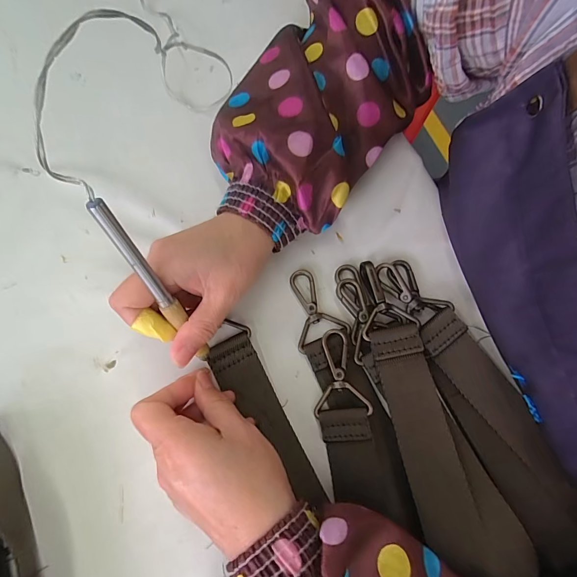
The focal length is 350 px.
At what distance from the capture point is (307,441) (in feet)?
0.836

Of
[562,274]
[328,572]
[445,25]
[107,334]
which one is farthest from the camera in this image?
[107,334]

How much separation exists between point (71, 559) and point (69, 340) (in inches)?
5.88

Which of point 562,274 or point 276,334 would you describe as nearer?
point 562,274

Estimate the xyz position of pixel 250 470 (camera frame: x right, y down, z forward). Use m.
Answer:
(-0.021, 0.102, 0.196)

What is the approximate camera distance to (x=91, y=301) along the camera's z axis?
28.2 cm

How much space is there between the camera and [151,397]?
8.65 inches

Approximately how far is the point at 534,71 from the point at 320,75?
0.138 meters

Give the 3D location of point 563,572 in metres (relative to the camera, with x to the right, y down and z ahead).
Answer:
(0.174, 0.180, 0.221)

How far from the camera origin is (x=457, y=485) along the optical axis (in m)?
0.222

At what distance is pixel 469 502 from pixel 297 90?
29.5 centimetres

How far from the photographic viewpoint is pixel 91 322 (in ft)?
0.911

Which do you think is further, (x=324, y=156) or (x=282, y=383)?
(x=282, y=383)

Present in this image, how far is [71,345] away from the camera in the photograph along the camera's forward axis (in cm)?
27.4

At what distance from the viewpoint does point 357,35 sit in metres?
0.261

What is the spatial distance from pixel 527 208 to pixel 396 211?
9.9 centimetres

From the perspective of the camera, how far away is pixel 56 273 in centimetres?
29.1

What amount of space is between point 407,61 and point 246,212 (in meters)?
0.176

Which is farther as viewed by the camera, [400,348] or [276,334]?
[276,334]

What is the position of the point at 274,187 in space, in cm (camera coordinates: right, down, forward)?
(-1.0, -7.1, 24.8)

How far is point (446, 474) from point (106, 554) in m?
0.233

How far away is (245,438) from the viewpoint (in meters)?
0.210

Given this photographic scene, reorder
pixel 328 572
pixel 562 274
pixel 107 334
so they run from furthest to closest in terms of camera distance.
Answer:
pixel 107 334, pixel 562 274, pixel 328 572
